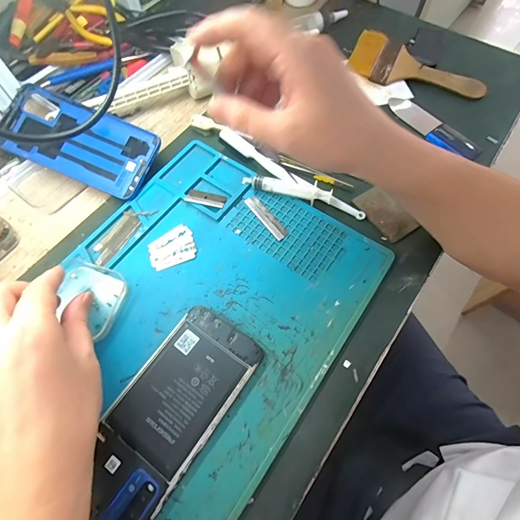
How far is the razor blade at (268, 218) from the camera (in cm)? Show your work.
Edges: (248, 198), (284, 238)
Physical size across the view ~ 5.3 cm
Apparent size = sqrt((284 - 248)**2 + (238 - 198)**2) = 54 px
Focal length ~ 330 px
Depth = focal length * physical size / apparent size = 330 * 5.3 / 54 = 32.4 cm
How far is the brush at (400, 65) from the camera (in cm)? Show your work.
Edges: (358, 37), (481, 98)
Physical size across the view ~ 17.0 cm
Apparent size = sqrt((481 - 358)**2 + (98 - 37)**2) = 137 px
Depth = focal length * physical size / apparent size = 330 * 17.0 / 137 = 40.9 cm
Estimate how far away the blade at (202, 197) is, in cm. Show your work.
Edges: (186, 194), (225, 203)
Physical size across the view ~ 4.0 cm
Apparent size = sqrt((225 - 186)**2 + (203 - 194)**2) = 40 px
Depth = focal length * physical size / apparent size = 330 * 4.0 / 40 = 33.0 cm
